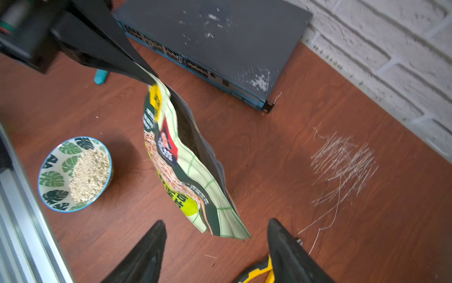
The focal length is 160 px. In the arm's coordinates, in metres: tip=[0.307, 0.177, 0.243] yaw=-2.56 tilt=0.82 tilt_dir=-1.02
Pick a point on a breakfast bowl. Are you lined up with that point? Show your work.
Breakfast bowl: pixel (52, 178)
Where the gripper would land if lowered straight down: (217, 220)
Offset right in the picture ≈ -0.296 m
Offset up in the picture ≈ 0.049 m
Picture right, in the arm's axes = (cos(yaw), sin(yaw)) = (cos(-2.56), sin(-2.56)) = (-0.836, -0.549)
Picture up, in the arm's axes = (-sin(yaw), cos(yaw)) = (0.549, -0.836)
Move = offset right × picture right + offset up × picture up = -0.296 × (-0.836, -0.549) + 0.049 × (0.549, -0.836) = (0.274, 0.122) m
Goal = tip + move = (0.307, 0.177) + (0.274, 0.122) = (0.581, 0.299) m
Distance to move = √(0.274² + 0.122²) = 0.300 m
Lined up (within 0.02 m)? 0.300 ≥ 0.02, so no
